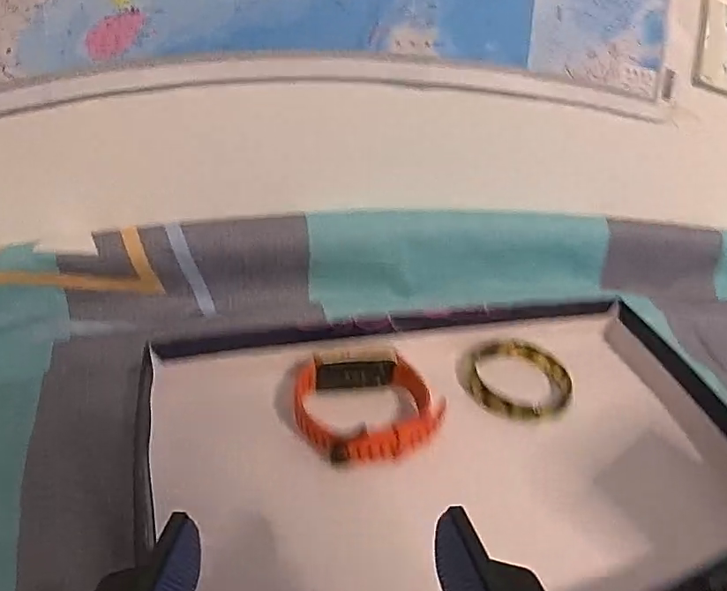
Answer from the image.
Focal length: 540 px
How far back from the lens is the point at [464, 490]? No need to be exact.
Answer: 23 cm
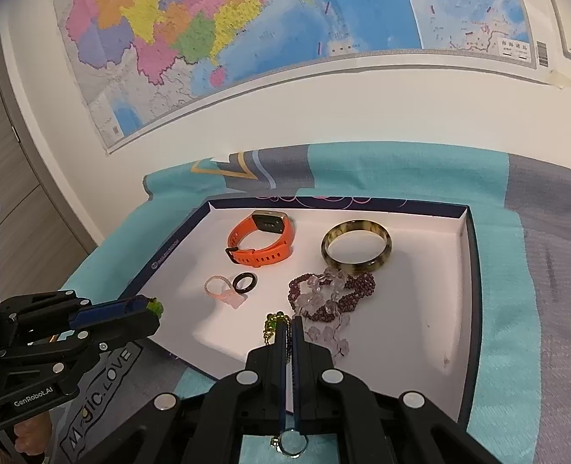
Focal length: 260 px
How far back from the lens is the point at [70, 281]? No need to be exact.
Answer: 37 cm
